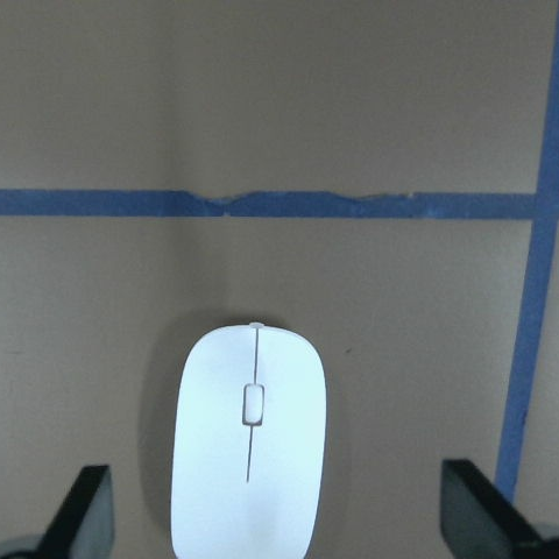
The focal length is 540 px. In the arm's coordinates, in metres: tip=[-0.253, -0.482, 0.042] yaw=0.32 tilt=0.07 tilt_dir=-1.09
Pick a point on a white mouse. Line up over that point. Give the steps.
White mouse: at (252, 390)
Going straight down, the gripper lands at: (264, 418)
Gap right in the picture ≈ -0.004 m
Gap up in the picture ≈ 0.011 m
Picture right, in the arm's axes = (cos(yaw), sin(yaw)) = (cos(0.32), sin(0.32)) = (0.949, 0.315)
Picture up, in the arm's axes = (-sin(yaw), cos(yaw)) = (-0.315, 0.949)
Move = gap right × picture right + gap up × picture up = -0.004 × (0.949, 0.315) + 0.011 × (-0.315, 0.949) = (-0.007, 0.009) m
Target = tip + move = (-0.253, -0.482) + (-0.007, 0.009) = (-0.260, -0.473) m
Length of the move = √((-0.007)² + 0.009²) = 0.011 m
Lined up before the move (within 0.02 m)? 0.011 < 0.02, so yes
